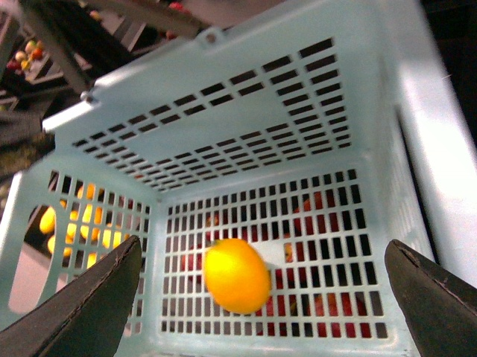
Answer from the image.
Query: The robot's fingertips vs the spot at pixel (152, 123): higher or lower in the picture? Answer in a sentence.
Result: In the picture, the robot's fingertips appear lower than the spot at pixel (152, 123).
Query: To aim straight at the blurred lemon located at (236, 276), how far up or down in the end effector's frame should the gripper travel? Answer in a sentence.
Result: In the end effector frame, the vertical misalignment between the approach axis and the blurred lemon located at (236, 276) is 17.5 cm down.
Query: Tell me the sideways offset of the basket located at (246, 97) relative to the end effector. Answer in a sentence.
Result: Centering the tool tip on the basket located at (246, 97) calls for a sideways translation of 0.2 cm to the left.
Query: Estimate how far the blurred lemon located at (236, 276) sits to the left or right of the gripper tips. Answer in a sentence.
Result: The left-right offset of the blurred lemon located at (236, 276) with respect to the end effector is 1.1 cm to the left.
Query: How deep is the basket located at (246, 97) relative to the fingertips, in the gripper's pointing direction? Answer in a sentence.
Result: The forward offset of the basket located at (246, 97) from the gripper's fingertips along the gripper's pointing direction is 19.2 cm.
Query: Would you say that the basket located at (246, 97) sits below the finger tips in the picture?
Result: No.
